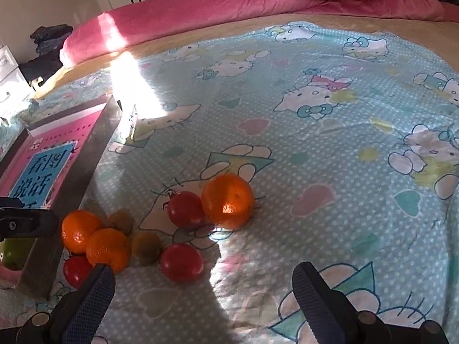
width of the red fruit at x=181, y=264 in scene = 0.030m
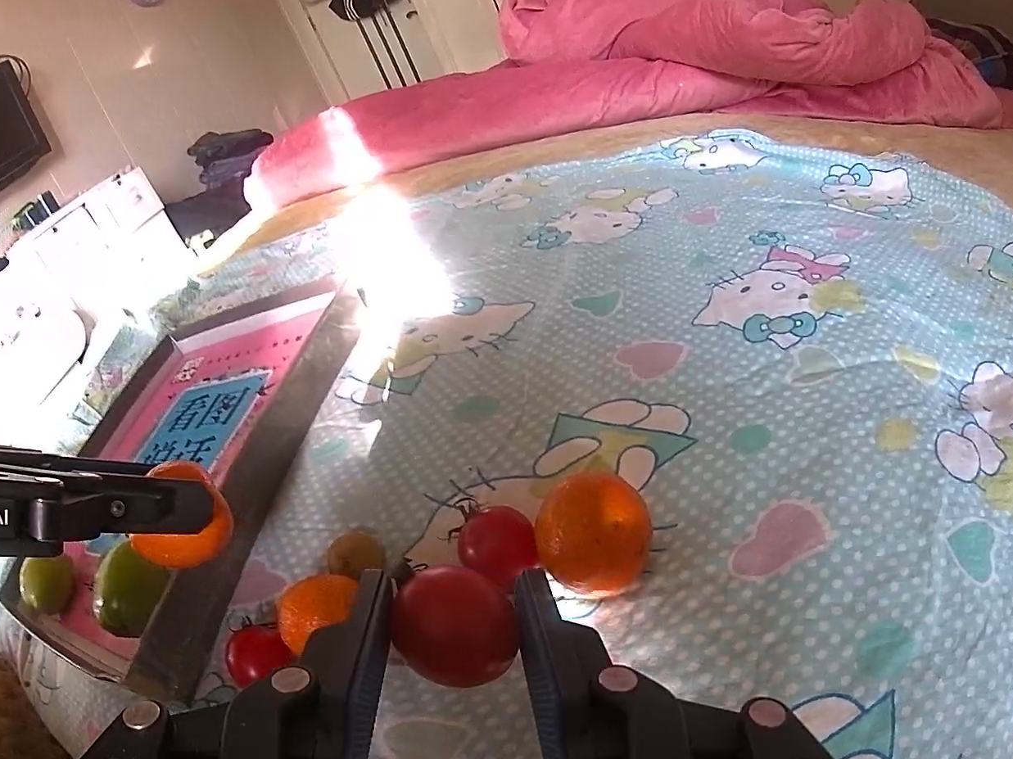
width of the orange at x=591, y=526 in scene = 0.039m
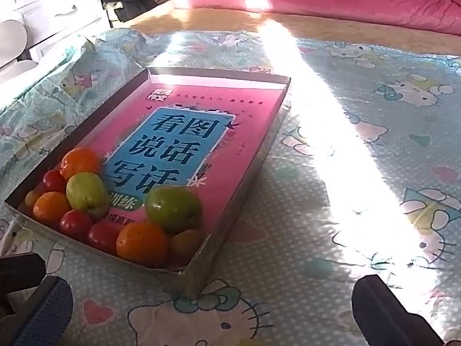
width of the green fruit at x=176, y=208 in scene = 0.046m
